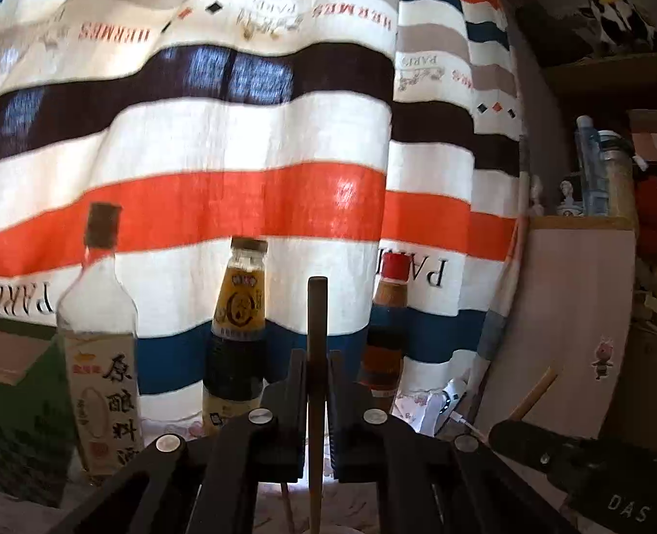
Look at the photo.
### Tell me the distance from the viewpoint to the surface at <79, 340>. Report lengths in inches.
Estimated at 6.0 in.

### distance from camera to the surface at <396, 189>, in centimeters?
36.6 cm, roughly.

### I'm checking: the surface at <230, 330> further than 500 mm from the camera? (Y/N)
N.

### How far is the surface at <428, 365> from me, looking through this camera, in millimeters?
Roughly 353 mm from the viewpoint.

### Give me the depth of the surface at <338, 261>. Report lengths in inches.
About 9.5 in.

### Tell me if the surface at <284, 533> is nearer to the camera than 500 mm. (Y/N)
Y.

